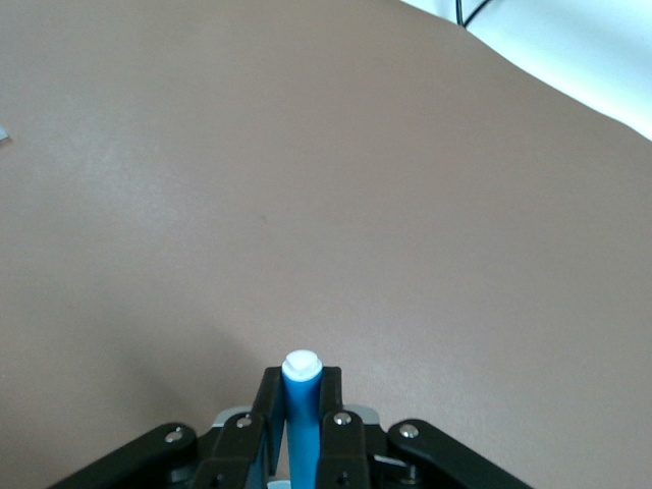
Question: Distance of the spot at <258, 134> from the lens? Give it in cm. Return JSON.
Answer: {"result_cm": 40.2}

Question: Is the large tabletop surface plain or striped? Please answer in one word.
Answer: Plain

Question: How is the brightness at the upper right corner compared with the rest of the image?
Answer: The upper right corner is considerably brighter than the rest of the image.

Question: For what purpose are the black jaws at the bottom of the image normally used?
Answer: Grasping and holding objects

Question: Need the farther of the blue marker seen at <302, 402> and the spot at <258, 88> from the camera. Return JSON.
Answer: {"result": "spot at <258, 88>"}

Question: Quick one: how much further out is the spot at <529, 376> than the spot at <391, 435>? Give it in cm. Return JSON.
Answer: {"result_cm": 21.3}

Question: Range to the spot at <166, 293>? Give it in cm. Return JSON.
Answer: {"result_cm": 34.3}

